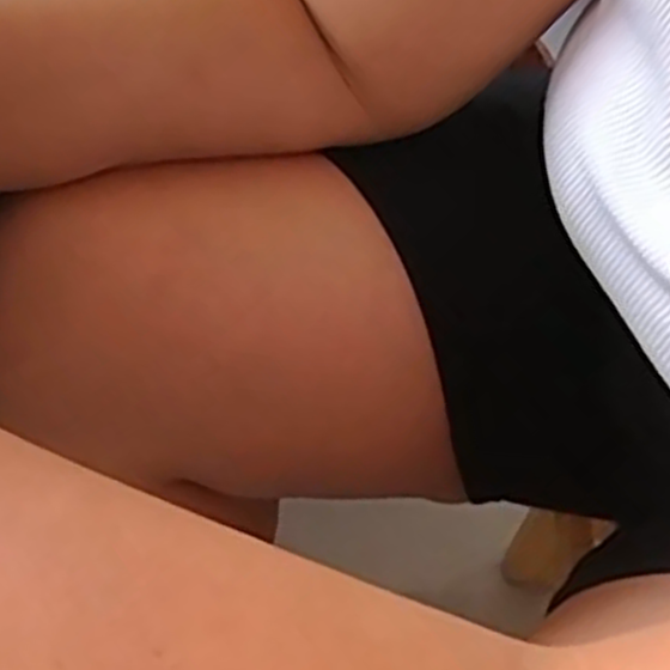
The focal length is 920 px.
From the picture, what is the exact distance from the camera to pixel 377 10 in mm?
324

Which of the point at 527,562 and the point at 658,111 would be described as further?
the point at 527,562

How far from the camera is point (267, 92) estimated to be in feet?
1.089

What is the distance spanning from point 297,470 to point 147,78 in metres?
0.169

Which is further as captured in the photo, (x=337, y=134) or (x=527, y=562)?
(x=527, y=562)

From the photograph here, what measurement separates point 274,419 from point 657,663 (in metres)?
0.193

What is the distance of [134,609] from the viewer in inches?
6.84

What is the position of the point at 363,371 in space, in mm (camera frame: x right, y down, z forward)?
(10, 14, 358)

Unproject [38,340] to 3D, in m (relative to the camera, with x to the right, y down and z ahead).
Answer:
(-0.107, 0.002, 0.326)

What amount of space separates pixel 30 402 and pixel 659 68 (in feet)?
0.776

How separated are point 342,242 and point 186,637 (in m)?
0.200

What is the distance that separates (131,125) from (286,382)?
0.110m

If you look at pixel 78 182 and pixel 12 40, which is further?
pixel 78 182

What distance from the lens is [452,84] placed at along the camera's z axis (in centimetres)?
35.2

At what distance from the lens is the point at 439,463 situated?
431 millimetres

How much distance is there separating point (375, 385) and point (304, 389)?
0.030m

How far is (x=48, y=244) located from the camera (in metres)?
0.319

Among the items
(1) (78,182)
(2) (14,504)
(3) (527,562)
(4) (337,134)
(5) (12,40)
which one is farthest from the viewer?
(3) (527,562)

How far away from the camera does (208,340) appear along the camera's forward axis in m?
0.331

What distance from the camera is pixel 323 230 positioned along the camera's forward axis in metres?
0.345

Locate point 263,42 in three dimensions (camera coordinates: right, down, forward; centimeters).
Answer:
(-2.6, -10.5, 32.5)

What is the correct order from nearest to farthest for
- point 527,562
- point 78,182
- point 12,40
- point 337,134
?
1. point 12,40
2. point 78,182
3. point 337,134
4. point 527,562

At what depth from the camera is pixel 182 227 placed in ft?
1.064
